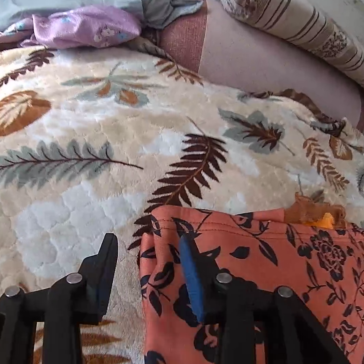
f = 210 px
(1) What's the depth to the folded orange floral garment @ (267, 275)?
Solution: 17 cm
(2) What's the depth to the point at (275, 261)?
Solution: 18 cm
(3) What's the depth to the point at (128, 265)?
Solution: 17 cm
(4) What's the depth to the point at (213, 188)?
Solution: 25 cm
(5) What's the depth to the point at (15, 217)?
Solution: 15 cm
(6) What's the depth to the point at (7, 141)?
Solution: 20 cm
